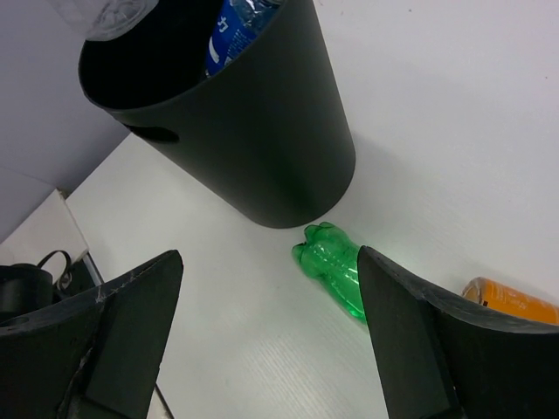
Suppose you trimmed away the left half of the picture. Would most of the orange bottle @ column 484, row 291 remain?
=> yes
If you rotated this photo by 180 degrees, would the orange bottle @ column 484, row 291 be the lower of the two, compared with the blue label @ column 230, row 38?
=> no
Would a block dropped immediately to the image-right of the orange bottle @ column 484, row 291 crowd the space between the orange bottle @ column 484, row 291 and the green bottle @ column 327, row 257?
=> no
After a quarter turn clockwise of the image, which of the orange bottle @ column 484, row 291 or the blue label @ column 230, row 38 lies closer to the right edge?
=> the blue label
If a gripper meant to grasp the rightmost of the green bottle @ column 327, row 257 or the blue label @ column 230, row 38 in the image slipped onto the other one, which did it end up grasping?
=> the blue label
